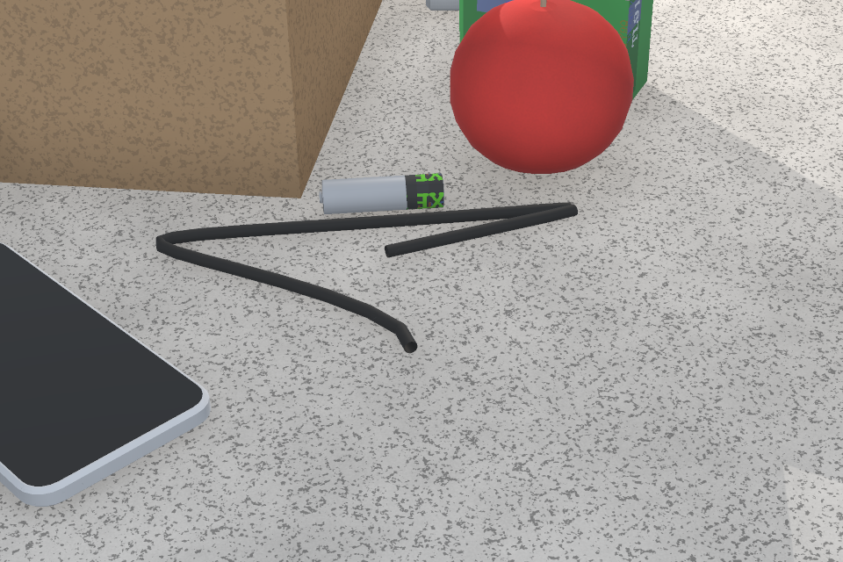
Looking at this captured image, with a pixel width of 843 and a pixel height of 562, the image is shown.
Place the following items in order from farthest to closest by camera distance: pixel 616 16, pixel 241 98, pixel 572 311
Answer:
1. pixel 616 16
2. pixel 241 98
3. pixel 572 311

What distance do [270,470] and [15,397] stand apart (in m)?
0.09

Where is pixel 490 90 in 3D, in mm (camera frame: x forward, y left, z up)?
(564, -28, 77)

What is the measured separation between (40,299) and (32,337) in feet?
0.08

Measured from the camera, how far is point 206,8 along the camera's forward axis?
54.8cm

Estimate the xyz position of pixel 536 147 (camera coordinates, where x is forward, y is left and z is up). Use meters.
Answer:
(0.569, -0.047, 0.054)

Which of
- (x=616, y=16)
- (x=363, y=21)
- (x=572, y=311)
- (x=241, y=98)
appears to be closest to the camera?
(x=572, y=311)

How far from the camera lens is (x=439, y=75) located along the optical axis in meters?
0.69

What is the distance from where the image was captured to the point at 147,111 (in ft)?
1.89

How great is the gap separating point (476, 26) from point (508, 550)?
25.0 cm

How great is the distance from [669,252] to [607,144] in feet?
0.20

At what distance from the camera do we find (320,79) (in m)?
0.62

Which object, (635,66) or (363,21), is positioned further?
(363,21)

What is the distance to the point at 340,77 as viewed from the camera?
2.170 ft

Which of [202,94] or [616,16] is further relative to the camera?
[616,16]

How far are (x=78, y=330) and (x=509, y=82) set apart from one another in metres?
0.20

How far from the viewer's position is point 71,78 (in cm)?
57.3

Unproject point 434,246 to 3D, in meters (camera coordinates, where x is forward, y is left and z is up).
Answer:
(0.553, -0.005, 0.014)

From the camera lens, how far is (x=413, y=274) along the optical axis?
0.54 meters

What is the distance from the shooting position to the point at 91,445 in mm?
446

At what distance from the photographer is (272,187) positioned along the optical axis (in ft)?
1.93

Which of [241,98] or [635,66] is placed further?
[635,66]

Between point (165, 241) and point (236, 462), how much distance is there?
0.14 meters
